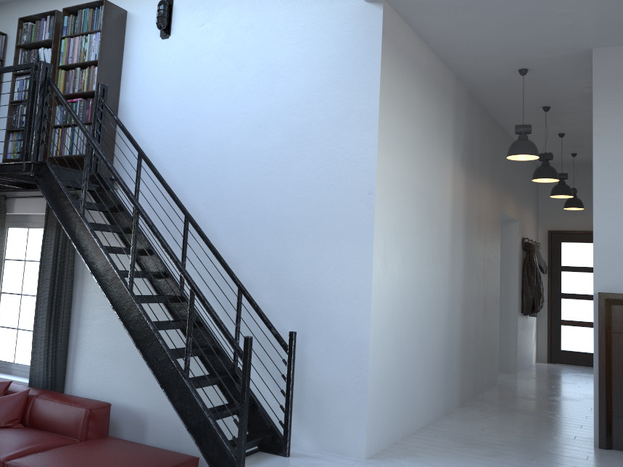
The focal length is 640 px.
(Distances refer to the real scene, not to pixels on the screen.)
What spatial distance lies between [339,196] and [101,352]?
263 centimetres

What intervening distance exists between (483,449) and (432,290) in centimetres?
141

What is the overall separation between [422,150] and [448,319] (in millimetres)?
1746

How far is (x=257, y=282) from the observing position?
5030mm

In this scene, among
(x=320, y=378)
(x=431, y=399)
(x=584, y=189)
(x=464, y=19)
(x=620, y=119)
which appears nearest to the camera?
(x=320, y=378)

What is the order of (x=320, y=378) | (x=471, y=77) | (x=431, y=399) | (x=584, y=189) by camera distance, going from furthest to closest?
(x=584, y=189)
(x=471, y=77)
(x=431, y=399)
(x=320, y=378)

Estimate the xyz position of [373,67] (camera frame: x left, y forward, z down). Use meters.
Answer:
(-0.46, 4.71, -1.24)

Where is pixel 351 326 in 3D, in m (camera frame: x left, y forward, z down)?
(-0.28, 4.64, 0.66)

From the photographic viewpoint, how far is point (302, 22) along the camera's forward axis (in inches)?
198

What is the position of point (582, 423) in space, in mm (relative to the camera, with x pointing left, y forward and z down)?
(-2526, 6182, 1760)

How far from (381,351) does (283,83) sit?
220cm

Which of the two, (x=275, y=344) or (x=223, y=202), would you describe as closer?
(x=275, y=344)

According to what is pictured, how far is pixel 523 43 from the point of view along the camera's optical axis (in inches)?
216

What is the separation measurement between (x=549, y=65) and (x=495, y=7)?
1506 mm

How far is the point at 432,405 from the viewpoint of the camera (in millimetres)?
5858

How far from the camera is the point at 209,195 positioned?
532 cm

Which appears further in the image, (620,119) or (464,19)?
(620,119)

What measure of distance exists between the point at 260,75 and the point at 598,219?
3056 millimetres

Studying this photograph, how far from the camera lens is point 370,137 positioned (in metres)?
4.68

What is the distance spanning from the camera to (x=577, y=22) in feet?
16.4

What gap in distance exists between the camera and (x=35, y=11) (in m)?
6.59

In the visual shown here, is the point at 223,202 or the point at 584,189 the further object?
the point at 584,189

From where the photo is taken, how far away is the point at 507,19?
4.99 metres
